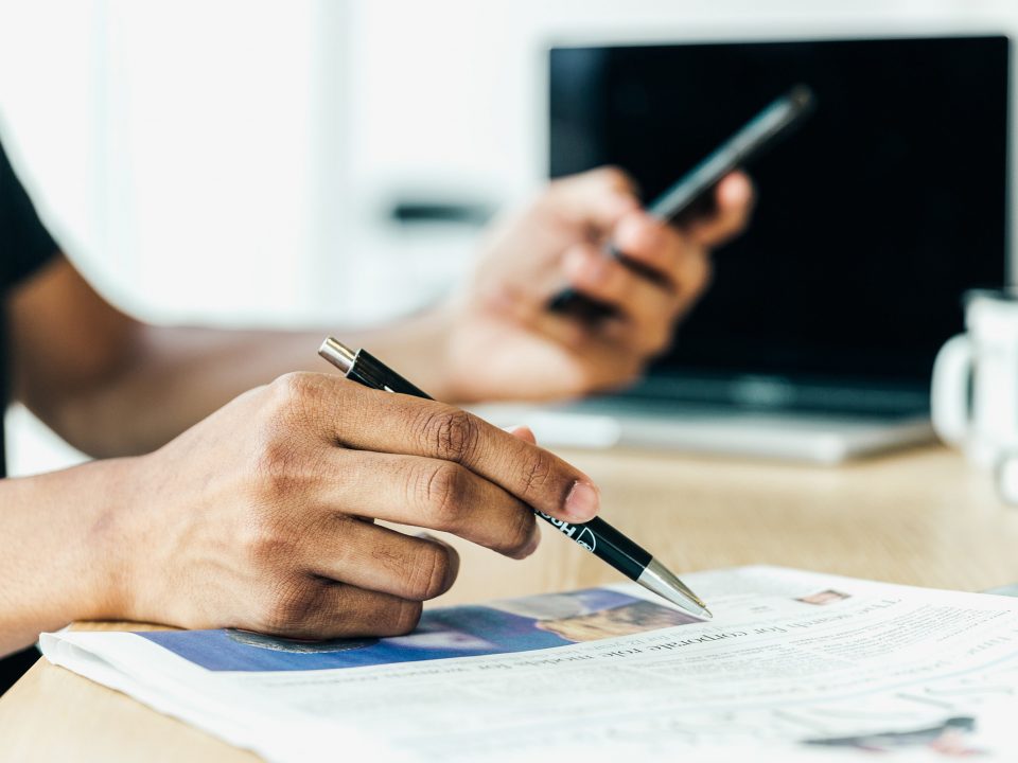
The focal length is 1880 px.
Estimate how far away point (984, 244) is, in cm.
92.6
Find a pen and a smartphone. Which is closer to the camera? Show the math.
Pen: pixel (579, 531), depth: about 51.6 cm
Smartphone: pixel (703, 183), depth: about 80.9 cm
Compare the depths: 51.6 < 80.9
Closer: pen
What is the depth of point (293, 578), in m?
0.505
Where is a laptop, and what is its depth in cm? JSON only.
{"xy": [807, 240], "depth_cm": 95.8}
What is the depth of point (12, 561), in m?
0.544
